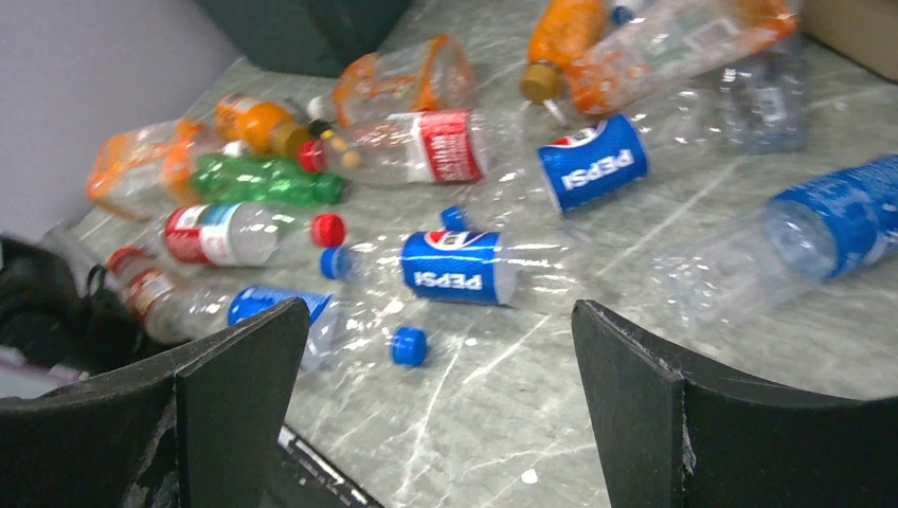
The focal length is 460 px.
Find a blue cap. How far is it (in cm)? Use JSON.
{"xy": [410, 339], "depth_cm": 35.3}
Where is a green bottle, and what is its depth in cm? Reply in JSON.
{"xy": [232, 179], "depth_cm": 47.7}
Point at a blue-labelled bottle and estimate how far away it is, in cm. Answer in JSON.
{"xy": [821, 232], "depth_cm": 27.4}
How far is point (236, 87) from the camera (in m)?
0.67
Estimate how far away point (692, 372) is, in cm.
8.4
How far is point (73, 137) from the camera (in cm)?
60.0
